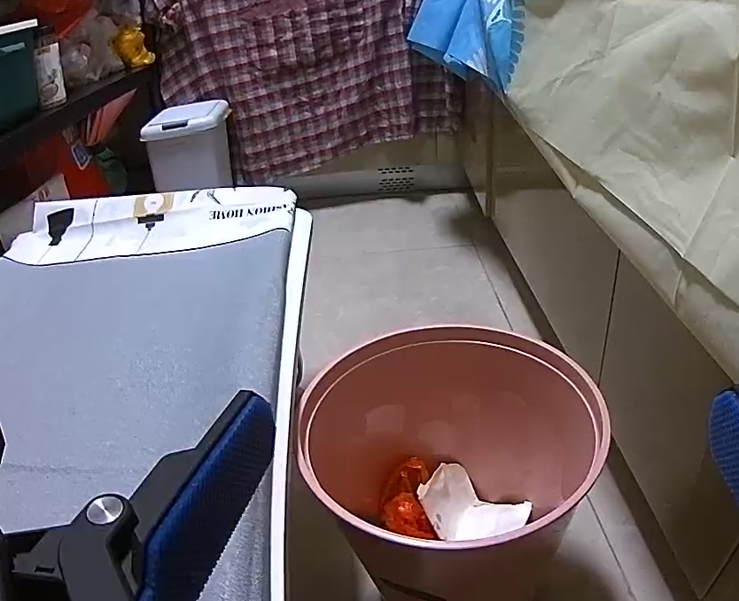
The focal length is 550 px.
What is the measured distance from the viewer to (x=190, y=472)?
9.1cm

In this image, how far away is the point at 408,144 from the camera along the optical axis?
4.755 ft

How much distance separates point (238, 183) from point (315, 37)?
0.445 metres

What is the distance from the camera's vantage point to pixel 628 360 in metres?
0.522

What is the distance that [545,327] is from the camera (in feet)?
3.170

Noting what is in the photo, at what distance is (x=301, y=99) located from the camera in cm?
134.8

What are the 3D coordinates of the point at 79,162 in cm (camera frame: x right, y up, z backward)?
(-64.4, 27.1, -103.6)

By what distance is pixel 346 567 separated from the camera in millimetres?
594

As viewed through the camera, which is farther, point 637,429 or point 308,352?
point 308,352

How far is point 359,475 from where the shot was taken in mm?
534

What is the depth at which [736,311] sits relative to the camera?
0.750 ft

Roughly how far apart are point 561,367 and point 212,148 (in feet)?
3.334

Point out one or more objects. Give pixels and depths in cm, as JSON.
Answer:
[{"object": "bin", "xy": [400, 376], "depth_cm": 53.3}]

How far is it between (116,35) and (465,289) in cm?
109.0

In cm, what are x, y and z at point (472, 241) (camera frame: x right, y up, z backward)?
(24.5, 14.0, -127.6)

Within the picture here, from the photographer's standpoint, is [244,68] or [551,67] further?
[244,68]

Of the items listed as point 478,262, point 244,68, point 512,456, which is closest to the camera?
point 512,456

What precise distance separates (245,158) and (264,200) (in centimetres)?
75.5
